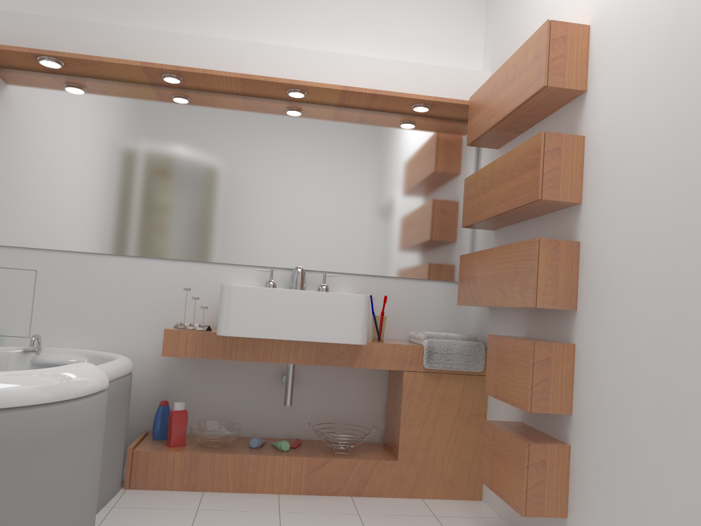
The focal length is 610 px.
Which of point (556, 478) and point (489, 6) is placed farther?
point (489, 6)

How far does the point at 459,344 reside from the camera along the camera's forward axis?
2.87m

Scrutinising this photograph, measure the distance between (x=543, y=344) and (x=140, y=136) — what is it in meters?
2.21

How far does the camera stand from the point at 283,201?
318cm

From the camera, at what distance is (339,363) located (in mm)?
2816

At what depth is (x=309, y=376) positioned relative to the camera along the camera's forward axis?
10.3 ft

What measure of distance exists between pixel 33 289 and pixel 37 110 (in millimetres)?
895

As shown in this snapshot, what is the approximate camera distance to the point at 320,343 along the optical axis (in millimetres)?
2812

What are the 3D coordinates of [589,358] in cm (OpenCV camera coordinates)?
(80, 32, 203)

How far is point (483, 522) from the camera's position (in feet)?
8.44

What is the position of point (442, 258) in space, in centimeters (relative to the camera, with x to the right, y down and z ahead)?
(50, -2, 327)

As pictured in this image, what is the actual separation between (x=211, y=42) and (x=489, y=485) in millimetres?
2430

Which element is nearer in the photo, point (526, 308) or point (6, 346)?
point (526, 308)

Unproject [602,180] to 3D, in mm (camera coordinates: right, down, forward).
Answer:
(846, -277, 2035)

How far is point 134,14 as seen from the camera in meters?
3.14

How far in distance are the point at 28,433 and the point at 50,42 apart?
7.28 feet

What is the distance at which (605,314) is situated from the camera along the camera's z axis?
6.40 ft

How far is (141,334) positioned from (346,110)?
5.17 ft

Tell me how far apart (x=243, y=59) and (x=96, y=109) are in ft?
2.59

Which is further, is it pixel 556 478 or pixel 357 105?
pixel 357 105

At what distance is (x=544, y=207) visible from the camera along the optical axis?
228 centimetres

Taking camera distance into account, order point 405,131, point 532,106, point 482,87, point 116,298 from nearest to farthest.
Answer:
point 532,106 → point 482,87 → point 116,298 → point 405,131

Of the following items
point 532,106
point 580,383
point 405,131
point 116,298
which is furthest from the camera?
point 405,131
